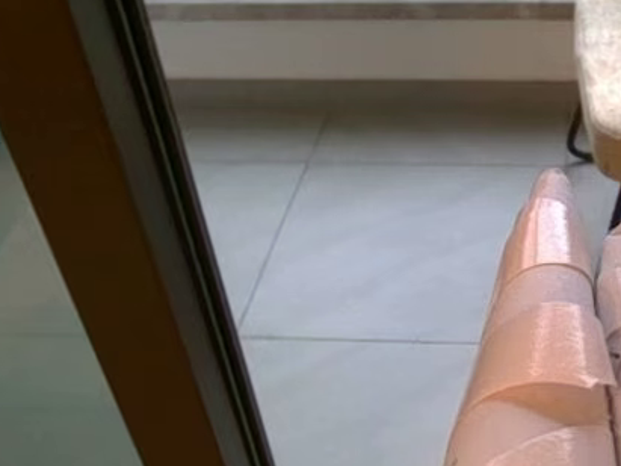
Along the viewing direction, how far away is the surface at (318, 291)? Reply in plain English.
The surface at (318, 291) lies at roughly 199 centimeters from the camera.

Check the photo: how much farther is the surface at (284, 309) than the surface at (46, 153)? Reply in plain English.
Along the viewing axis, the surface at (284, 309) lies beyond the surface at (46, 153) by 123 centimeters.

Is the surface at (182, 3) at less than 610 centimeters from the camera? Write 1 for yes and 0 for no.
1

